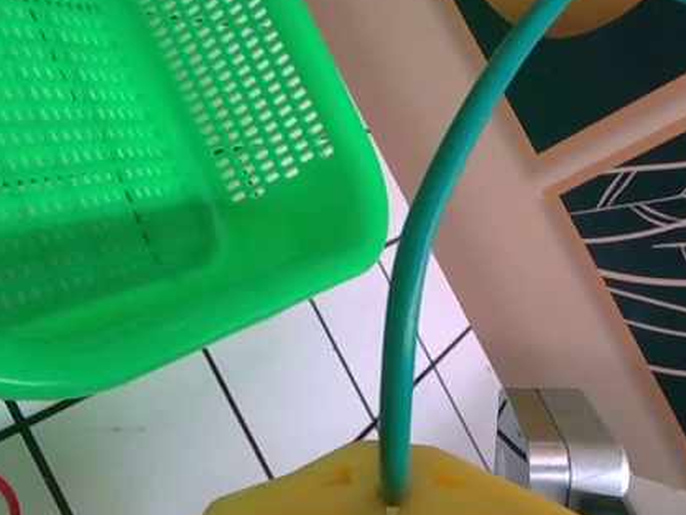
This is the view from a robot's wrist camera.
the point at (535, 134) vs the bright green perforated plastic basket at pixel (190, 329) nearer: the bright green perforated plastic basket at pixel (190, 329)
